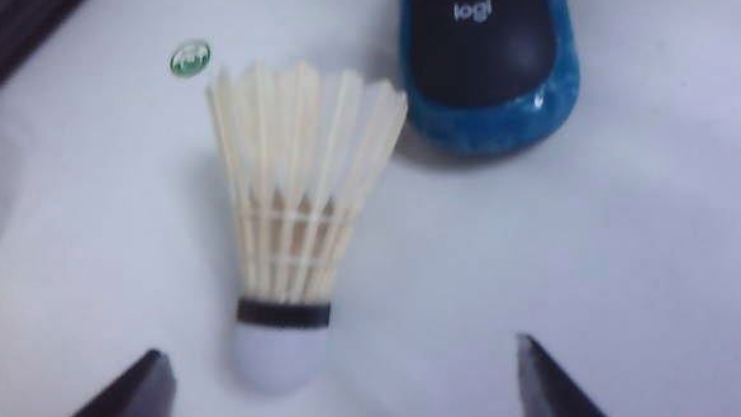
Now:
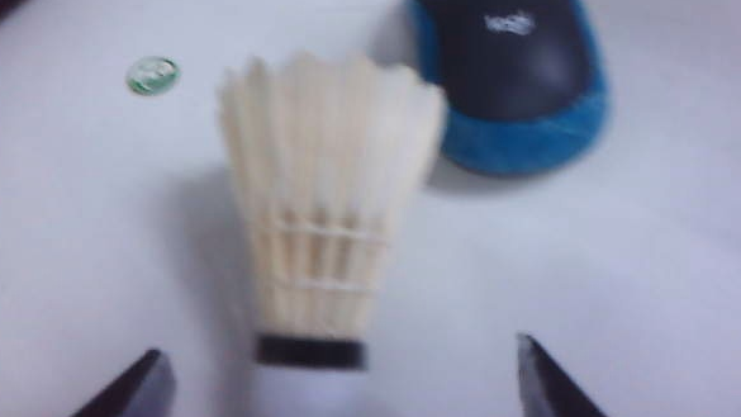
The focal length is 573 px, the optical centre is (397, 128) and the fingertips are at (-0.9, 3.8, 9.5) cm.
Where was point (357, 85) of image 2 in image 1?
[310, 88]
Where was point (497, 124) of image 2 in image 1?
[461, 111]
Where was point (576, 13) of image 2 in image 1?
out of view
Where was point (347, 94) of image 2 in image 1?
[300, 97]
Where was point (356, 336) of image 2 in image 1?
[313, 301]
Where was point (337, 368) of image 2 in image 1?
[299, 328]
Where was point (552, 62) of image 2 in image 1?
[519, 46]
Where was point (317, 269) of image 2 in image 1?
[277, 247]
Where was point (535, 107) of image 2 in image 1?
[497, 93]
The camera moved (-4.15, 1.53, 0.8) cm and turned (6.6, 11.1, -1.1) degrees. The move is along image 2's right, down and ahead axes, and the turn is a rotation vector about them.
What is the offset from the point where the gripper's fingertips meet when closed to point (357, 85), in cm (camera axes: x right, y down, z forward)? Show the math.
Match in image 1: (310, 88)
Lens distortion: small
Corrected for the turn = (310, 88) rotated by (-6.6, -11.1, 1.1) degrees = (192, 151)
Shift in x = 192 - 357 = -165 px
Pixels from centre = 192 - 397 = -205 px
Depth = (focal length · move right - pixels from centre · move ahead) / shift = (573 · (-4.15) - (-205) · 0.8) / (-165) = (-2377.95 - (-164)) / (-165) = -2213.95 / (-165) = 13.4 cm
Right of the camera = (x - centre x) · depth / focal length = (357 - 397) · 13.4 / 573 = -0.9 cm
Down from the camera = (y - centre y) · depth / focal length = (85 - 128) · 13.4 / 573 = -1.0 cm
Offset = (right, down, depth) - fingertips = (-0.9, -1.0, 13.4) - (-0.9, 3.8, 9.5) = (0.0, -4.8, 3.9) cm
Between the fingers? no
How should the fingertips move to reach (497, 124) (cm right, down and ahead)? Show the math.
Match in image 1: (461, 111)
Lens distortion: small
Corrected for the turn = (461, 111) rotated by (-6.6, -11.1, 1.1) degrees = (349, 177)
Shift in x = 349 - 497 = -148 px
Pixels from centre = 349 - 397 = -48 px
Depth = (focal length · move right - pixels from centre · move ahead) / shift = (573 · (-4.15) - (-48) · 0.8) / (-148) = (-2377.95 - (-38.4)) / (-148) = -2339.55 / (-148) = 15.8 cm
Right of the camera = (x - centre x) · depth / focal length = (497 - 397) · 15.8 / 573 = 2.8 cm
Down from the camera = (y - centre y) · depth / focal length = (124 - 128) · 15.8 / 573 = -0.1 cm
Offset = (right, down, depth) - fingertips = (2.8, -0.1, 15.8) - (-0.9, 3.8, 9.5) = (3.7, -3.9, 6.3) cm
Between the fingers? no
